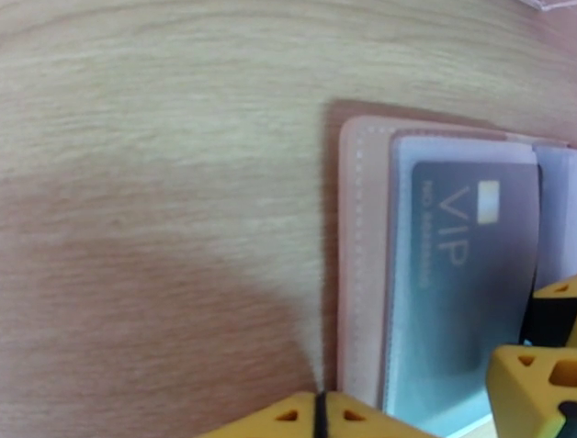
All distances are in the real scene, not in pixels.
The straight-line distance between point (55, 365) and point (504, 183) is 12.4 centimeters.
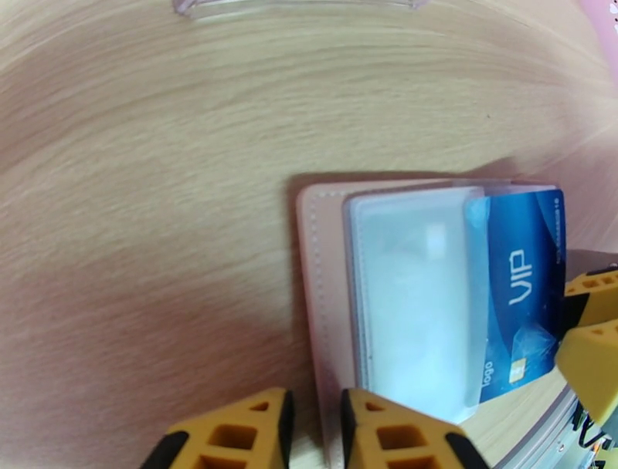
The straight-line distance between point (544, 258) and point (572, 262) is 10.1 centimeters.
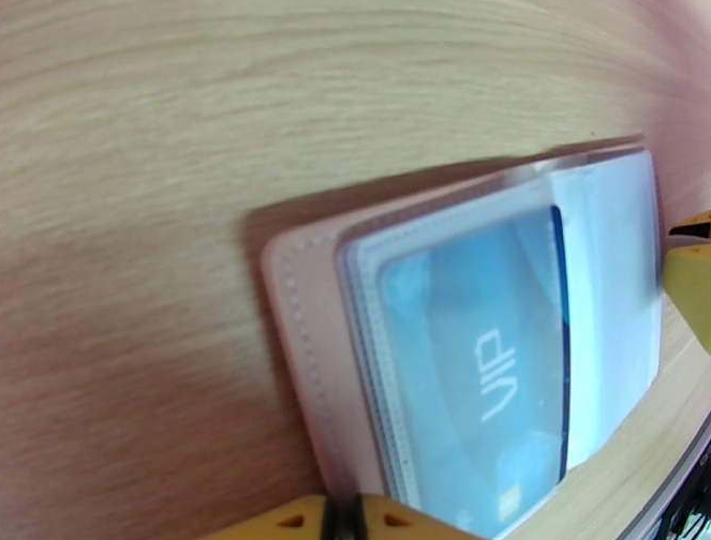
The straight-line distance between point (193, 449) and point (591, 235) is 11.3 centimeters.
